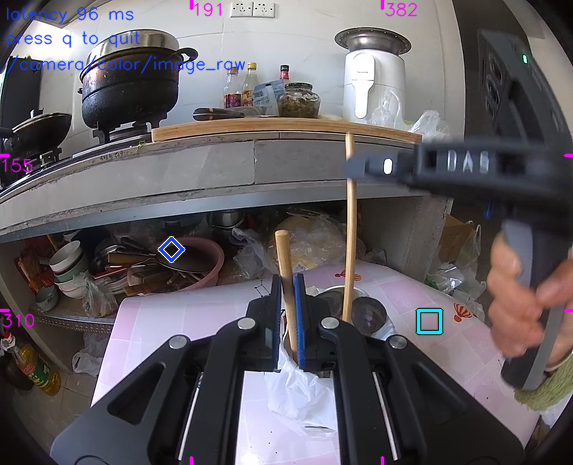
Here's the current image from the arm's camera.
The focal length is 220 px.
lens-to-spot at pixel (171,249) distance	56.5 centimetres
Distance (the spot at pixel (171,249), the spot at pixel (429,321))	66.4 centimetres
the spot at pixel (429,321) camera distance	33.5 centimetres
